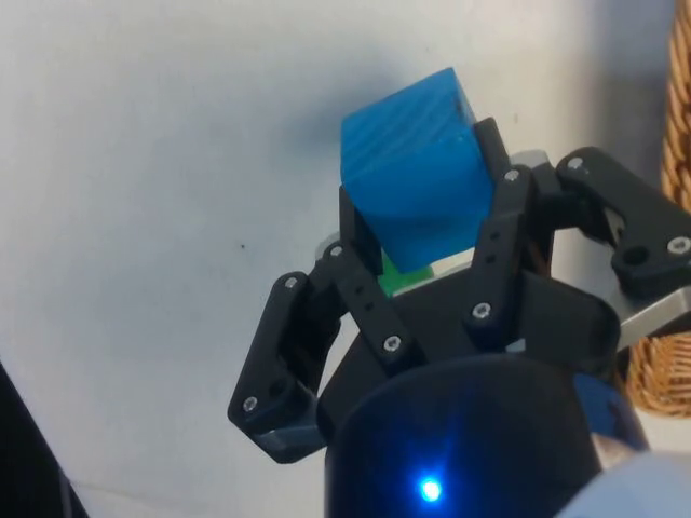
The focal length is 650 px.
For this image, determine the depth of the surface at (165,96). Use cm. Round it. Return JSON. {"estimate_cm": 32}
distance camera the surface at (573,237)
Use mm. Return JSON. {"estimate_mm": 378}
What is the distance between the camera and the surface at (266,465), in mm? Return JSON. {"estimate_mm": 545}
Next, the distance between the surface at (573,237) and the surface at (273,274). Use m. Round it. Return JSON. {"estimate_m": 0.18}
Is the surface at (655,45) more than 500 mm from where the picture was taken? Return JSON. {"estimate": false}
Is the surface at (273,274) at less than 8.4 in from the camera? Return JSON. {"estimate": false}
